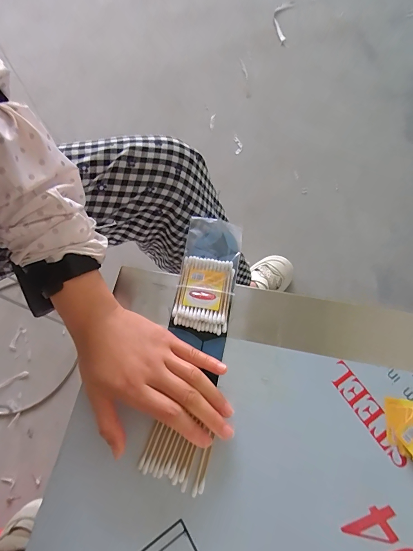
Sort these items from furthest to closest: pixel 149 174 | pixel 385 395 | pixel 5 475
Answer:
1. pixel 5 475
2. pixel 149 174
3. pixel 385 395

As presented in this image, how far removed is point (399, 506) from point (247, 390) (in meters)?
0.151

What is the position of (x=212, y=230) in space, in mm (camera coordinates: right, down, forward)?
(7, -53, 356)

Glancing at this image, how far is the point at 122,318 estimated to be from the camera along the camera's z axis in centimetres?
29.8

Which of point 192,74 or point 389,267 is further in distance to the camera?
point 192,74

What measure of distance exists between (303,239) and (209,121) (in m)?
0.511

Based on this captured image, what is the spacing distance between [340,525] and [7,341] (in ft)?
2.702

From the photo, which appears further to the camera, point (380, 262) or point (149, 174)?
point (380, 262)

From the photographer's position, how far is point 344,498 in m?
0.254

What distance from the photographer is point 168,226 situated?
0.415 m

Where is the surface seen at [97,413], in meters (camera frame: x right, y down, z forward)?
(-0.094, 0.119, 0.261)

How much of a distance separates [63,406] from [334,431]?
0.668 metres

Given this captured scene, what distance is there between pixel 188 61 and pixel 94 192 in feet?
4.159

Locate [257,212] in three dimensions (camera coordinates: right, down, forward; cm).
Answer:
(17.4, -21.3, 101.7)

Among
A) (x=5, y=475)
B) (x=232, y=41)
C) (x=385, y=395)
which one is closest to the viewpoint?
(x=385, y=395)

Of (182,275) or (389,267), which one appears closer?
(182,275)

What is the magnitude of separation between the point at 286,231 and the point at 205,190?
2.057 ft

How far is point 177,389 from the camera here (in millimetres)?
260

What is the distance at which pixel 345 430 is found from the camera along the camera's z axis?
273mm

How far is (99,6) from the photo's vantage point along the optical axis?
56.98 inches

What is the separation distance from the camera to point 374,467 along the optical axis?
0.260 meters

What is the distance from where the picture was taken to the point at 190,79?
1271 mm

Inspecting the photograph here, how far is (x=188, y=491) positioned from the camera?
0.261 meters
